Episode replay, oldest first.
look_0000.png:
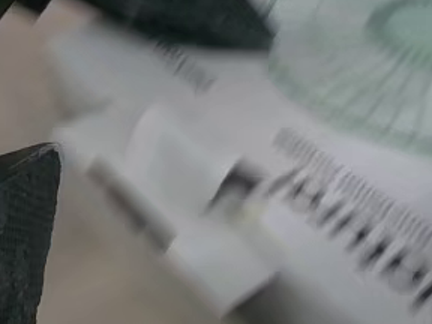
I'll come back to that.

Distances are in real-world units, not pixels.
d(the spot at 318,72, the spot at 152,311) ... 11 centimeters
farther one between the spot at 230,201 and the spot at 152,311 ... the spot at 152,311
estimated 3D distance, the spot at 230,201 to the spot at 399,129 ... 5 centimeters
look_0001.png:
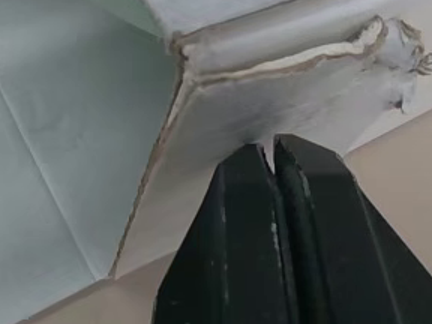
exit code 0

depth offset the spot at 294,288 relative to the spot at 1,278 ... -7 centimeters
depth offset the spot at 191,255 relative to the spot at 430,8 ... -2 centimeters
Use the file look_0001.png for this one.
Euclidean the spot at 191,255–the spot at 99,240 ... 8 centimeters
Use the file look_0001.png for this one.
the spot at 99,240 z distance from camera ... 15 centimeters
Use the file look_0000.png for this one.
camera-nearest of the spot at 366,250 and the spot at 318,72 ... the spot at 366,250
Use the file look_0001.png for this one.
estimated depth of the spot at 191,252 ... 7 centimeters
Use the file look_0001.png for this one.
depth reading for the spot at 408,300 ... 7 centimeters
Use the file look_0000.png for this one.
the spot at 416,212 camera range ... 13 centimeters
